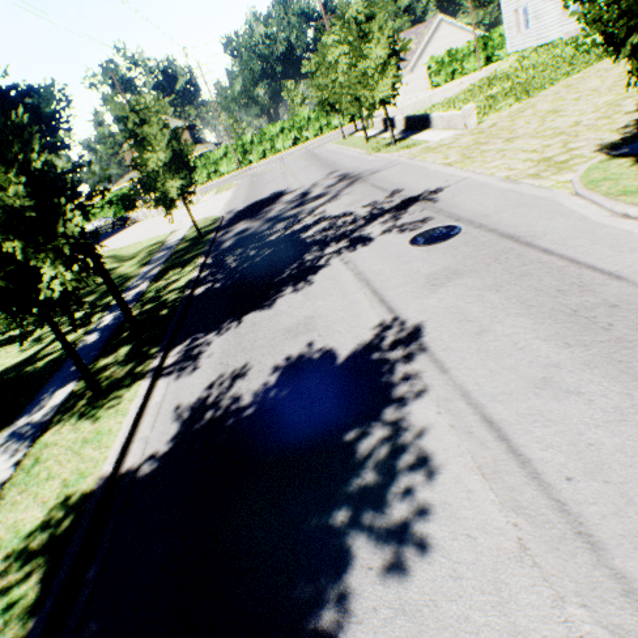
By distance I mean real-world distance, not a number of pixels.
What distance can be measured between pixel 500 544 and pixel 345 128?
49957mm

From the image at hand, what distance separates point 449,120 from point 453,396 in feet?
64.2

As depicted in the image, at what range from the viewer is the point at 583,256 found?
6.73 meters

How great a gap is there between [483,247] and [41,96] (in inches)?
3354

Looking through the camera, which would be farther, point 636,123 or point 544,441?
point 636,123

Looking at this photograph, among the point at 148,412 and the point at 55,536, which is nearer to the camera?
the point at 55,536

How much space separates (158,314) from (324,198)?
9242 mm

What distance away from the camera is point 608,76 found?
16365 millimetres

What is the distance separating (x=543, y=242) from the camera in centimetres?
758

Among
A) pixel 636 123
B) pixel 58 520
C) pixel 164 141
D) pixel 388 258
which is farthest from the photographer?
pixel 164 141

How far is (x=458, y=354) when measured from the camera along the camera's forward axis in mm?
5609

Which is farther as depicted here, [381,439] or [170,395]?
[170,395]

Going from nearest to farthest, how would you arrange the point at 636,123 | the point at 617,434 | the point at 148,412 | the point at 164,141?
the point at 617,434 → the point at 148,412 → the point at 636,123 → the point at 164,141

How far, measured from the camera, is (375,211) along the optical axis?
1294 centimetres

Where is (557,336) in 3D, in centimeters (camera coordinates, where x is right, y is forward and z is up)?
(283, 531, -20)

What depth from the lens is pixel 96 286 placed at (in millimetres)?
17789

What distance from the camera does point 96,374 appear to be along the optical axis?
349 inches

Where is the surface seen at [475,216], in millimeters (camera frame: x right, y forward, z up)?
(3440, 9696, 2315)

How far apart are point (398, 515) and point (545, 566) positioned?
1.14m

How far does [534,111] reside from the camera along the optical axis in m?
16.9

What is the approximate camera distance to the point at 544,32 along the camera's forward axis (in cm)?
2796

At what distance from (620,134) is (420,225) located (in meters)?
5.76

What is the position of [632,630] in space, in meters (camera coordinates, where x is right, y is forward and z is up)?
(1.88, 2.76, -1.89)
